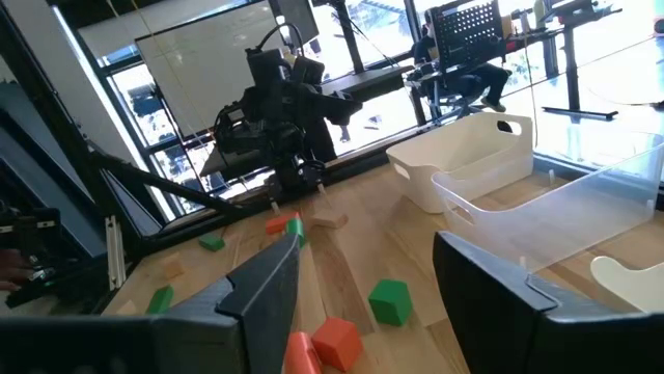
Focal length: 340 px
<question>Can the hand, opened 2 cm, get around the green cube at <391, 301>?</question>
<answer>No.</answer>
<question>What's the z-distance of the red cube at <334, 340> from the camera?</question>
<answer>The red cube at <334, 340> sits about 29.5 cm away.</answer>
